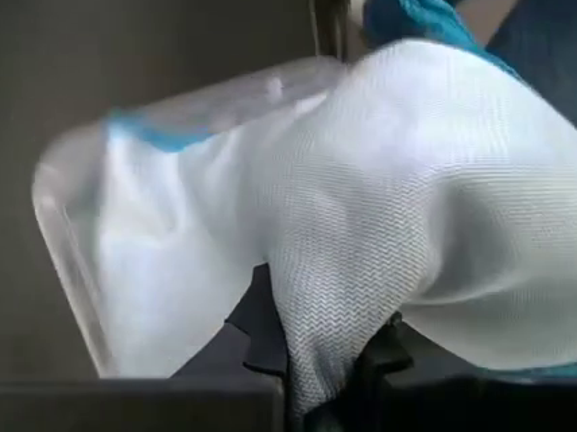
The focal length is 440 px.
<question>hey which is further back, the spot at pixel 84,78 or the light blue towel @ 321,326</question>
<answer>The spot at pixel 84,78</answer>
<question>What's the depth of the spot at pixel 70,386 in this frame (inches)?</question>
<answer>Around 1.3 in</answer>
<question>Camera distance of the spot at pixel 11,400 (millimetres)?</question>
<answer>Around 33 mm</answer>
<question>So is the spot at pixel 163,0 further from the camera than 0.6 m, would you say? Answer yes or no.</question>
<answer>No</answer>
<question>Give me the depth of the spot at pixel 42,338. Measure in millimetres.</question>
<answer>Around 338 mm</answer>
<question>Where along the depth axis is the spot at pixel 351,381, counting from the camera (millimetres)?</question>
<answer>Around 70 mm</answer>
